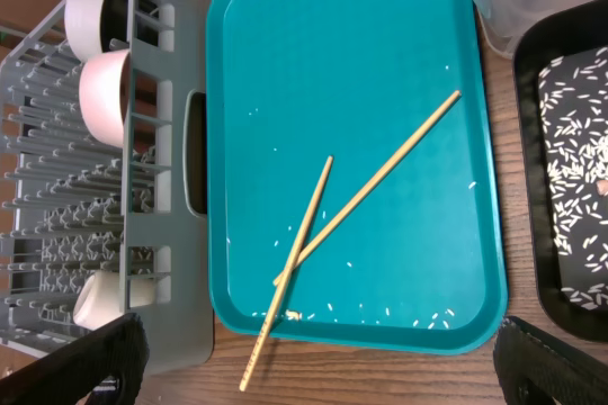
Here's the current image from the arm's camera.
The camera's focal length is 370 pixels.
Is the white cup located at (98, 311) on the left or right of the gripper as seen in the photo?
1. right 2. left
2.

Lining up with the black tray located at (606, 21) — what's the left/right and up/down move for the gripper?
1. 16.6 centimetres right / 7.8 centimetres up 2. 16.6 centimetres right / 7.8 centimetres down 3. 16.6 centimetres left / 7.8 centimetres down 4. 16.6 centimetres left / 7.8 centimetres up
1.

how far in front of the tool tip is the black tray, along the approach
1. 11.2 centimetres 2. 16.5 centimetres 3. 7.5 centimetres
2.

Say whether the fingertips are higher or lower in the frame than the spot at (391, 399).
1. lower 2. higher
2.

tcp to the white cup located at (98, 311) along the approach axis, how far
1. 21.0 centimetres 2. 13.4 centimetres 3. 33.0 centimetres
1.

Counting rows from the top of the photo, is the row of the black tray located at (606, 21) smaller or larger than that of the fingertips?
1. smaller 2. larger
1.

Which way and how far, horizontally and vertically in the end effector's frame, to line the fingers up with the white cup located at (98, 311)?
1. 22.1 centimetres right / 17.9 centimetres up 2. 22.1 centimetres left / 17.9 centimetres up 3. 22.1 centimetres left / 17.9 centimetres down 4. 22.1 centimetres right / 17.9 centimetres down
3.

